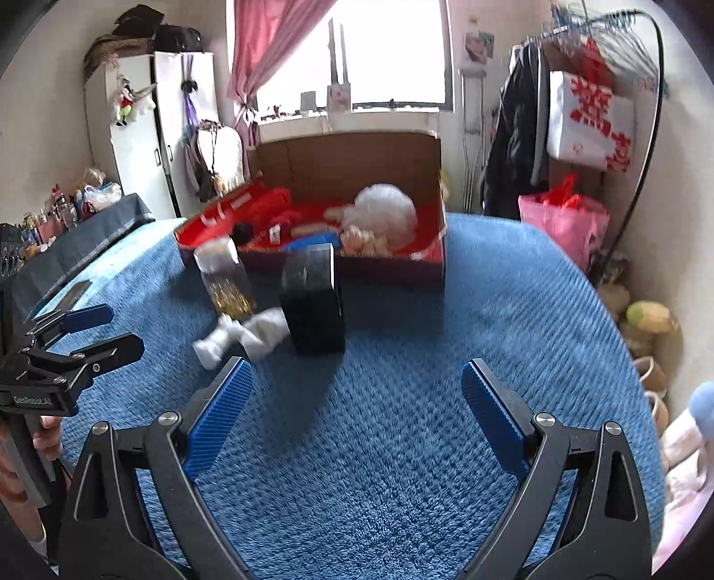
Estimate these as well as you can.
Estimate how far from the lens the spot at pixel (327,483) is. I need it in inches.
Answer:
5.0 in
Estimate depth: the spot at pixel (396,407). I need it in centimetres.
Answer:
16.6 cm
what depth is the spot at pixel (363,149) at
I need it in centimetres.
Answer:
41.8 cm
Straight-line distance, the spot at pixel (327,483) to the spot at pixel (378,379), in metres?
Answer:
0.082 m
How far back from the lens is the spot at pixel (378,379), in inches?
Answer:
7.3 in
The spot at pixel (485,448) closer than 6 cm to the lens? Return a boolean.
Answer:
false
